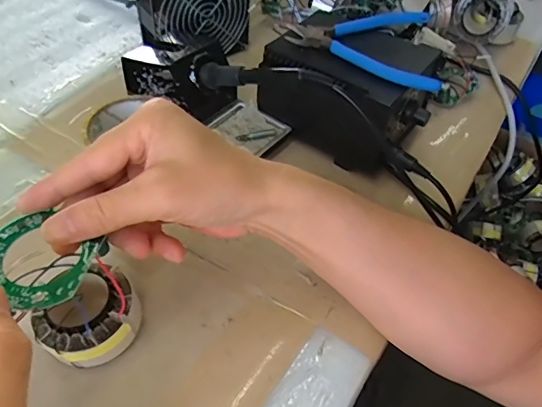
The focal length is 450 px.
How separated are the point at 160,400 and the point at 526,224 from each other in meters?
0.817

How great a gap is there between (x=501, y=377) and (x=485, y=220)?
2.085ft

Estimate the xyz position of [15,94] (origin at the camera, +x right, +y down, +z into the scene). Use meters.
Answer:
(-0.269, -0.114, 0.498)

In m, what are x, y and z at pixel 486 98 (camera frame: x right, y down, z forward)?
(0.256, -0.124, 0.532)

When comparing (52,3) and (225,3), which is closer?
(225,3)

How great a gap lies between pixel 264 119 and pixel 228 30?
0.138 metres

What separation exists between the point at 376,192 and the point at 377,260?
15.0cm

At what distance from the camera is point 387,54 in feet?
1.482

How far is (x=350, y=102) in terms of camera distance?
36.1cm

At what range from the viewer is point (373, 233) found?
0.966ft

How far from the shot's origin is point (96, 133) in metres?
0.417

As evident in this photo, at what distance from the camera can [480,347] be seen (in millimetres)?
307

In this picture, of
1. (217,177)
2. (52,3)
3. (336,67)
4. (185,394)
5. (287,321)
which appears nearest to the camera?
(217,177)

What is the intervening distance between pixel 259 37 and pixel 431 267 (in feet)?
1.339

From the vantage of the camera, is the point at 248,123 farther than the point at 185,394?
Yes

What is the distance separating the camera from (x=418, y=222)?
12.64 inches

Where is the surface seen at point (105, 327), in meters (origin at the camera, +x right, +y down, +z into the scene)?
(-0.110, 0.082, 0.303)

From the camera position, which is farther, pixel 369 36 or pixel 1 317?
pixel 369 36

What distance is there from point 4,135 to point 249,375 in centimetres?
33.5

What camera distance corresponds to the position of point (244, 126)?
458 millimetres

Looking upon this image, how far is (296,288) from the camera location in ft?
1.179

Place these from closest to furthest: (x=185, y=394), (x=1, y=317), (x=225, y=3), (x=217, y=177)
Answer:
(x=1, y=317) → (x=217, y=177) → (x=185, y=394) → (x=225, y=3)

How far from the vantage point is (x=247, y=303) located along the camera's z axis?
350 millimetres
